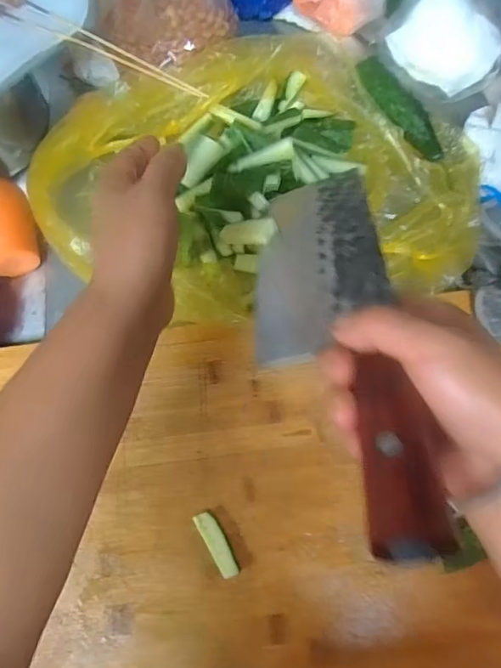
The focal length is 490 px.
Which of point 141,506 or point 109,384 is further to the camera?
point 141,506

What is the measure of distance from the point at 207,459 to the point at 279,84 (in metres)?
0.387

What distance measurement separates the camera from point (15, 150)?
0.503 meters

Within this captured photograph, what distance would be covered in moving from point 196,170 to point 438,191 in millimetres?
230

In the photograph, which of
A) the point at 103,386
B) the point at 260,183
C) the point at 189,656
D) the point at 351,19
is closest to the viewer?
the point at 103,386

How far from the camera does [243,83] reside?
47.6 centimetres

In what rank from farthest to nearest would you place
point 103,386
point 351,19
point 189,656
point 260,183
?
point 351,19 > point 260,183 > point 189,656 > point 103,386

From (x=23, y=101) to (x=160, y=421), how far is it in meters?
0.372

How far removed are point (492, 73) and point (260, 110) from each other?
0.244m

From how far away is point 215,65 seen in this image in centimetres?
45.1

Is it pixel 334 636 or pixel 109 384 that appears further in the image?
pixel 334 636

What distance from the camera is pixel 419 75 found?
53.4 cm

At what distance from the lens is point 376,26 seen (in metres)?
0.545

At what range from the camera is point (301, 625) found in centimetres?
36.5

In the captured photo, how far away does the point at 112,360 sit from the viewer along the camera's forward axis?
0.851 feet

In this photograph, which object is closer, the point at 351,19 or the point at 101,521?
the point at 101,521

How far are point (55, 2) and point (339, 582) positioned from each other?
551 millimetres

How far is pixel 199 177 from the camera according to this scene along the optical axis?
0.466 meters

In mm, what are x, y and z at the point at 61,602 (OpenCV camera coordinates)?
(-143, 202, 369)

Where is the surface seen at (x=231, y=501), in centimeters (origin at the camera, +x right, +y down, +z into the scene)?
(-1.5, 13.5, 39.5)

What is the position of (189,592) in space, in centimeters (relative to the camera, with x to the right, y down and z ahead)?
(-4.7, 19.9, 37.6)

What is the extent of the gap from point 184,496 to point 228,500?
0.036m

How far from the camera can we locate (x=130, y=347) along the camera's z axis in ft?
0.886
